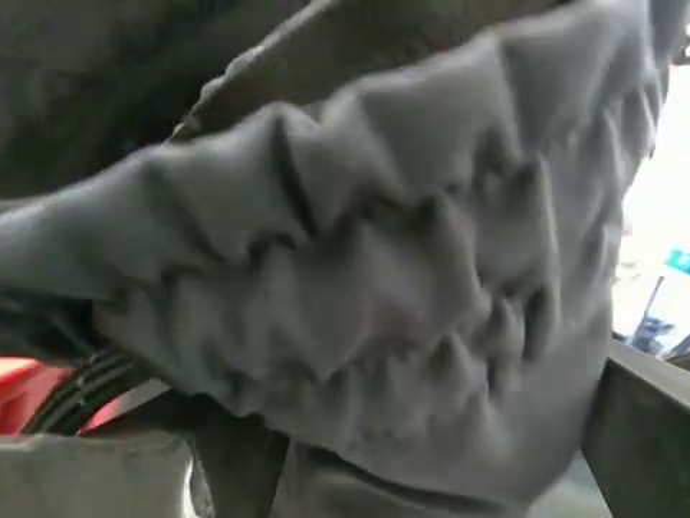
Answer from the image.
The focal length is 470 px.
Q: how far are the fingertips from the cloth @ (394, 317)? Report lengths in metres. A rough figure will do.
About 0.05 m.
